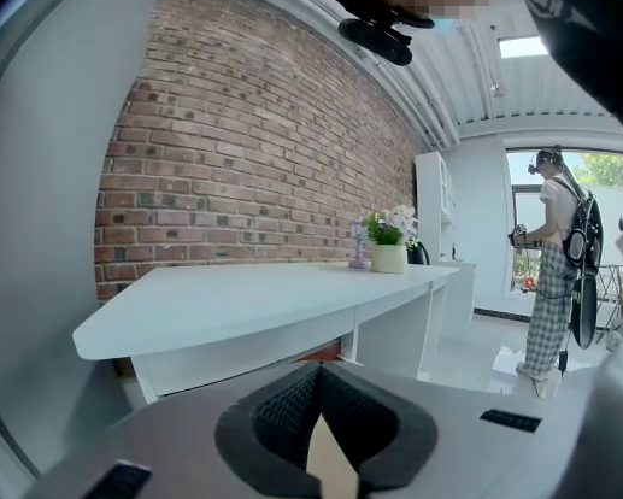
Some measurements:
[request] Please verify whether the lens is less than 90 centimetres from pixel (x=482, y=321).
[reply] no
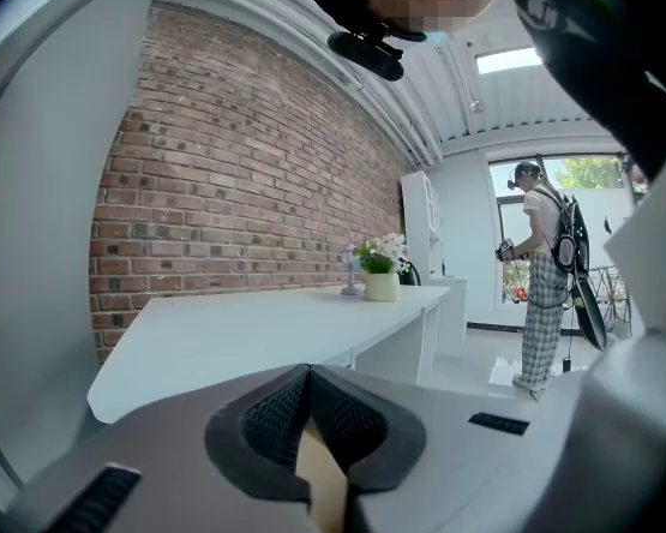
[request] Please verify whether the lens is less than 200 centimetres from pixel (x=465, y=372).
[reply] yes
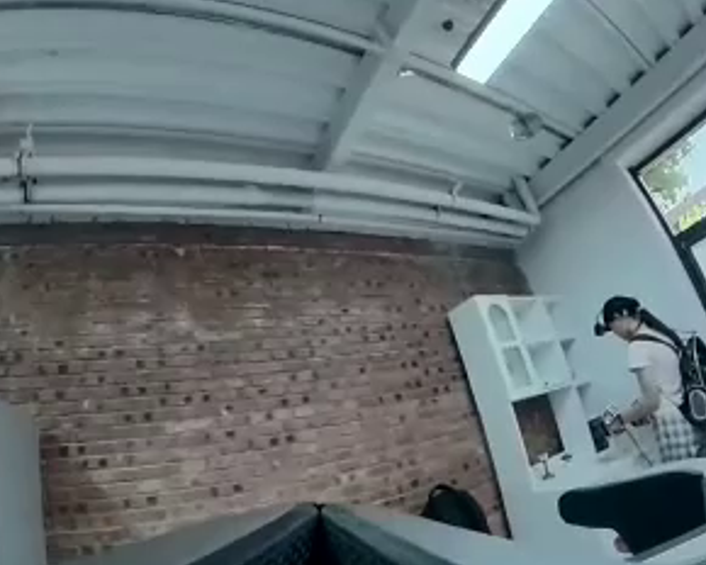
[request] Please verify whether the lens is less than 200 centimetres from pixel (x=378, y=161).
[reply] no
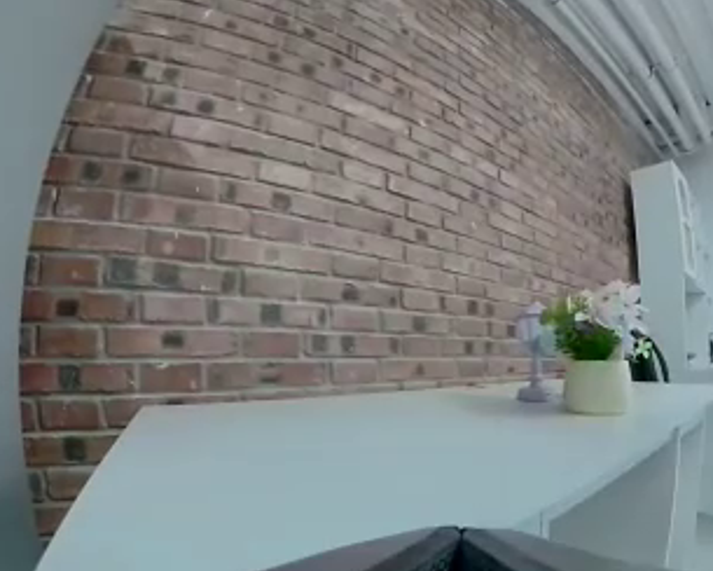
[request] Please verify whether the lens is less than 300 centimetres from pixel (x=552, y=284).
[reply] yes
